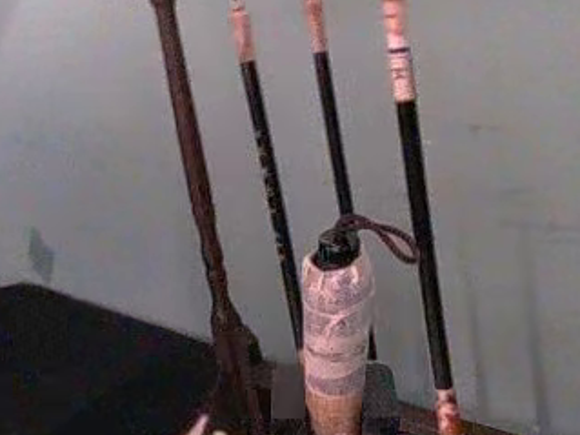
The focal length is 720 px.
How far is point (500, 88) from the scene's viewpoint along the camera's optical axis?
398 millimetres

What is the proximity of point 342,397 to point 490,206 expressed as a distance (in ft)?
1.033

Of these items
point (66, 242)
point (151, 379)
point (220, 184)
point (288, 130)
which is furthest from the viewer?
point (66, 242)

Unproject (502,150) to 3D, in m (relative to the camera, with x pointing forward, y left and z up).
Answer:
(0.413, -0.124, 0.039)

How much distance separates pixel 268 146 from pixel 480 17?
0.474 feet

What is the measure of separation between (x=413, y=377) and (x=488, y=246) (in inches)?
5.49

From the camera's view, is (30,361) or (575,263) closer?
(575,263)

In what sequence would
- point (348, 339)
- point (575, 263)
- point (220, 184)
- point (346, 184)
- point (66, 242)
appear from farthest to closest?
point (66, 242) → point (220, 184) → point (575, 263) → point (346, 184) → point (348, 339)

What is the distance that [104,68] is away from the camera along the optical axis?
2.125 ft

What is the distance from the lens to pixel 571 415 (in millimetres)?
460

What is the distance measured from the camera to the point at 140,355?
0.700 m

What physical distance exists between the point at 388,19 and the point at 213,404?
10.53 inches

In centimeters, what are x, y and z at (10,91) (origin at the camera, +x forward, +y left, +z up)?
(78.2, 30.8, 13.9)

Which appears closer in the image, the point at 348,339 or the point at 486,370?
the point at 348,339

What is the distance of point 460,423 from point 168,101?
37.9cm

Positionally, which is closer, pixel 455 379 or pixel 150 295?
pixel 455 379

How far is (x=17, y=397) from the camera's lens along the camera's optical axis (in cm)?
68.3

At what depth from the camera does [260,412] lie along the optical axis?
447mm

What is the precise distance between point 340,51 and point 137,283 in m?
0.397

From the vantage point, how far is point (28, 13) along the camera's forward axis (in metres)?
0.697

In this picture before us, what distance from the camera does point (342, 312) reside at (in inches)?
5.15

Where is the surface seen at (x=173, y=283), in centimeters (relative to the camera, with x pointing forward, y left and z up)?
(71.4, 11.4, -6.3)

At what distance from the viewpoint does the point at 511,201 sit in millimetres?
424
